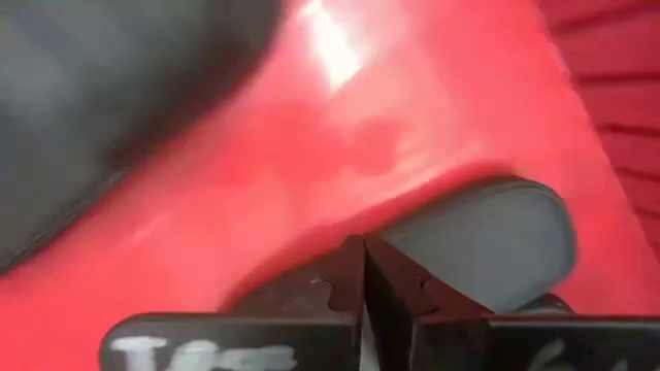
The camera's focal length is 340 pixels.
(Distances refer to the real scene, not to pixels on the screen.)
[request] What is the direct line distance between pixel column 65, row 96 and pixel column 104, row 232? A rough figure will do. Write numbers in words.
[reply] eight centimetres
[request] Where along the depth axis is pixel column 306, row 227, counting from the camera? A rough figure will do. Write numbers in words.
[reply] twenty centimetres
[request] Depth reading at pixel column 65, row 96? A rough figure will do. Write numbers in words.
[reply] fourteen centimetres
[request] From where this photo was taken, how far away is pixel column 328, row 44? A rough figure will do. Write numbers in words.
[reply] seventeen centimetres
[request] Please report the distance between the lens and pixel column 40, row 309. A rough figure will do. Write numbers in words.
[reply] nineteen centimetres
[request] Camera-to-pixel column 507, row 64 range? A rough figure will do. Write numbers in words.
[reply] seventeen centimetres
[request] distance camera pixel column 104, row 232
A rough figure will do. Write numbers in words.
[reply] eighteen centimetres
